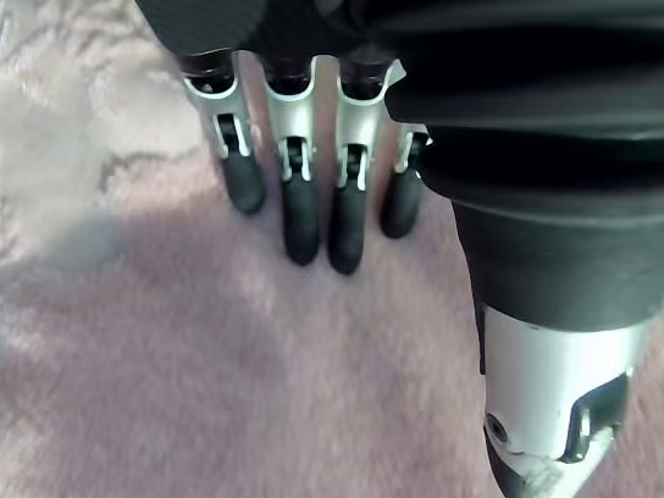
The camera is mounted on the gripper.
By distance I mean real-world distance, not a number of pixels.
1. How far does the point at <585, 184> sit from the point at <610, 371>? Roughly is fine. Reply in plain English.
The distance from the point at <610, 371> to the point at <585, 184> is 2 inches.
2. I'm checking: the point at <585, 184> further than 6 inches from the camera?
no
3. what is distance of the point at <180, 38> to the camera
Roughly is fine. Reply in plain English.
From where the picture was taken, the point at <180, 38> is about 4 inches away.
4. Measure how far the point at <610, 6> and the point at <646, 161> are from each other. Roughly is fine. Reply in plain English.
Measured in 3D, the distance from the point at <610, 6> to the point at <646, 161> is 1 inch.
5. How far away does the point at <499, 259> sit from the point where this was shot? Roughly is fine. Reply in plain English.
Seen from the camera, the point at <499, 259> lies at a depth of 3 inches.
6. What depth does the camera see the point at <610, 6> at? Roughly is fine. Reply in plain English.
The distance between the lens and the point at <610, 6> is 2 inches.
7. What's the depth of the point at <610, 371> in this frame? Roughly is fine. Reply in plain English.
Judging by eye, the point at <610, 371> is 4 inches from the camera.
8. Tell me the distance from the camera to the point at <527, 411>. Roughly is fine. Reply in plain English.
From the viewpoint of this photo, the point at <527, 411> is 4 inches away.
